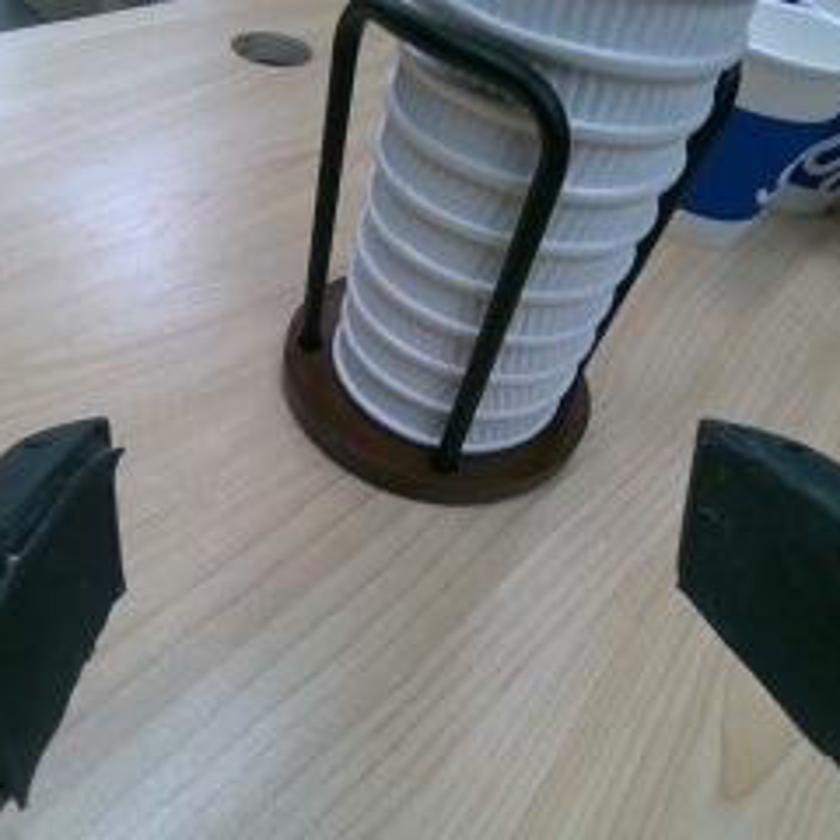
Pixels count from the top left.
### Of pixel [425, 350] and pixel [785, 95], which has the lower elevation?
Pixel [425, 350].

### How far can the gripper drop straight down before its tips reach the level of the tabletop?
Approximately 0.097 metres.

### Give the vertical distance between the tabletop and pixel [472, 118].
Approximately 0.111 metres.

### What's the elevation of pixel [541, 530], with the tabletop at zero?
Approximately 0.000 metres.

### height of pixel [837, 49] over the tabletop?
Approximately 0.086 metres.

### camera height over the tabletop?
Approximately 0.181 metres.

